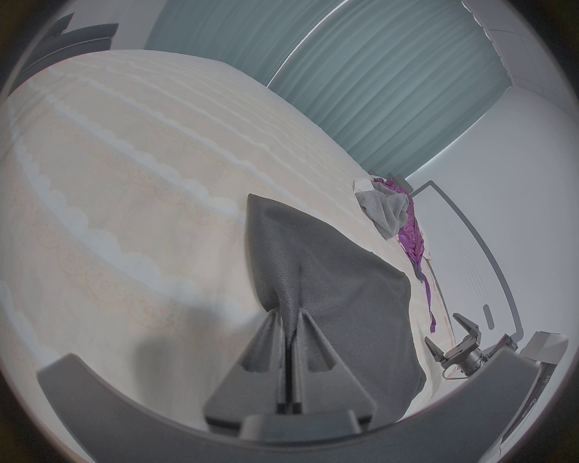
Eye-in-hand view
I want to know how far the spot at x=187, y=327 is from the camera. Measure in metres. Approximately 0.069 metres.
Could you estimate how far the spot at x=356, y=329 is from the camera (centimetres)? Depth: 13.2 centimetres.
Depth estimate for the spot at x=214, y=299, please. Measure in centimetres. 8.6 centimetres, roughly.
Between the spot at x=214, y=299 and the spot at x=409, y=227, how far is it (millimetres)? Straight line: 695 millimetres.
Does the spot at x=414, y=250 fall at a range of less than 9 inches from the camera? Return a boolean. False
